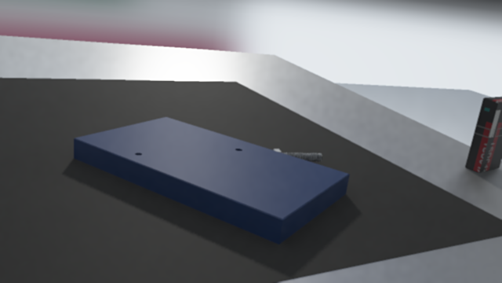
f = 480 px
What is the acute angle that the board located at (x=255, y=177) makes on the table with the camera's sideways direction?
33 deg.

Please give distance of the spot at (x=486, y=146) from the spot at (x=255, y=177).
19.2 cm.

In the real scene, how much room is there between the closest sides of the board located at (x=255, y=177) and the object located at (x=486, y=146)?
13.1 cm.

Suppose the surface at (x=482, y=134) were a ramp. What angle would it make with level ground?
90 deg.

